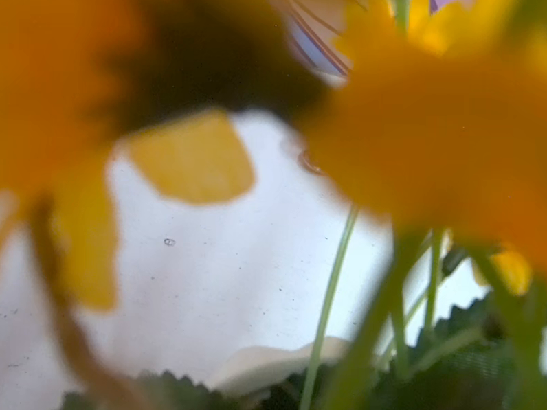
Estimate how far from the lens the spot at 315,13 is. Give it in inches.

2.8

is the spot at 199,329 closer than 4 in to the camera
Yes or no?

no

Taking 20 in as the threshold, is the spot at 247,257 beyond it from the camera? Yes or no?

no

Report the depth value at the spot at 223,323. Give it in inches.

8.8

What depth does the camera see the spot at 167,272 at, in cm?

24.1

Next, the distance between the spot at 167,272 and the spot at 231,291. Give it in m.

0.034

